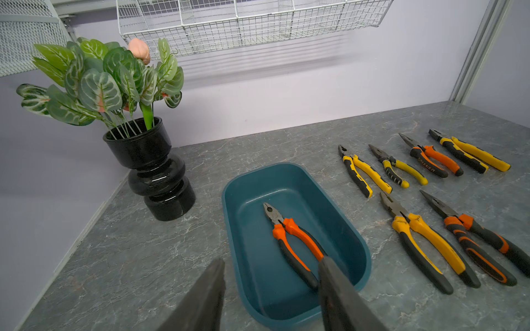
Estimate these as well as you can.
The separation between the fingertips and the orange-handled pliers @ (x=284, y=224) measures 24 centimetres.
Getting the fingertips onto the teal storage box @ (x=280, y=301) requires moving 2 centimetres right, 18 centimetres down and 8 centimetres forward.
To bring the tool in line with the black vase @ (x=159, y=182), nudge it left.
Along where the gripper points, the separation between its tips and the yellow-handled pliers @ (x=352, y=161) is 34 centimetres.
Horizontally, the yellow-handled pliers @ (x=352, y=161) are offset from the gripper to the right.
The fingertips would come level with the black vase after a forward move of 23 centimetres.
